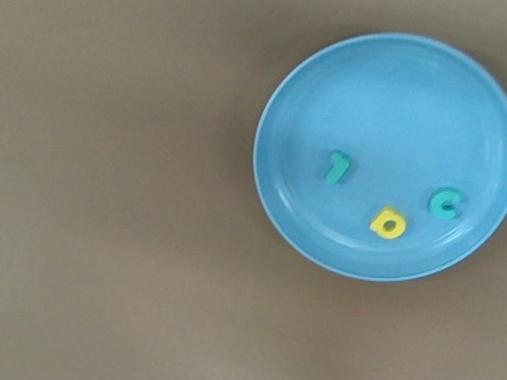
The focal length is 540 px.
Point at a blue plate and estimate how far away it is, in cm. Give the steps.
Position in the image: (390, 139)
Edges: (388, 34), (388, 280)
Size in pixels = 280 - 34 = 246 px
Physical size ~ 19.4 cm
Depth = focal length * physical size / size in pixels = 540 * 19.4 / 246 = 42.6 cm
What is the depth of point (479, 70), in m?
0.358
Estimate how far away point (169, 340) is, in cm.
59.1
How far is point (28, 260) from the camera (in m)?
0.574
